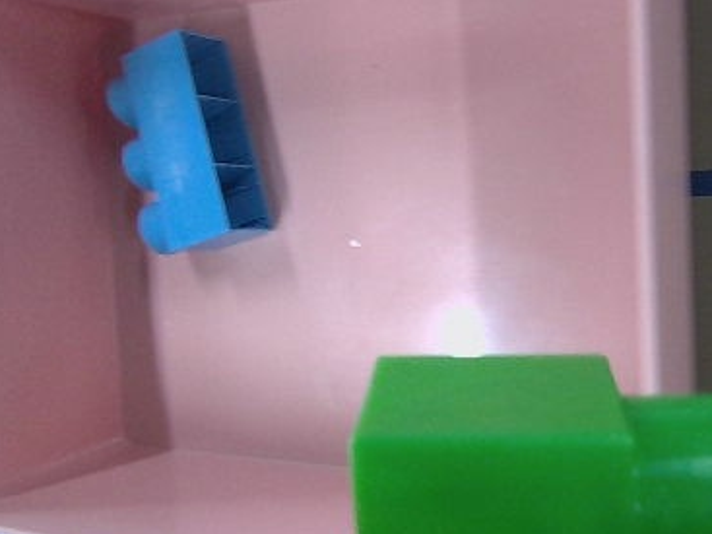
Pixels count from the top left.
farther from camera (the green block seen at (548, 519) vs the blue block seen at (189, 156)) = blue block
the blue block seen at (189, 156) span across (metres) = 0.059
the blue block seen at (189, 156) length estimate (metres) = 0.098
